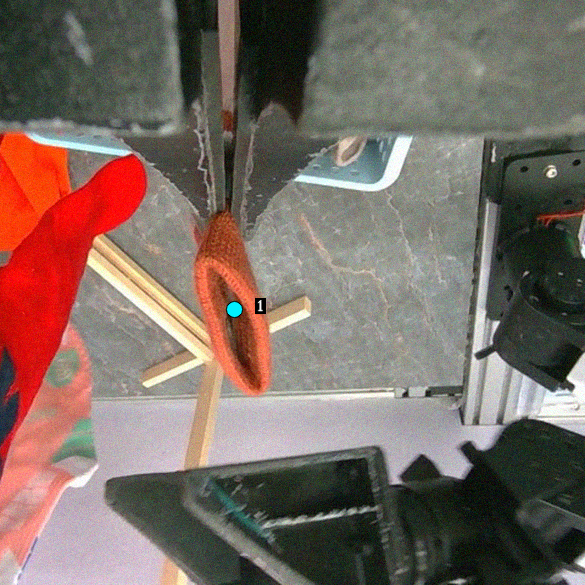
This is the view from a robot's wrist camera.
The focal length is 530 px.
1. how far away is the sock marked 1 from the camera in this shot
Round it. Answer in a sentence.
The distance between the camera and the sock marked 1 comes out to 13 centimetres.
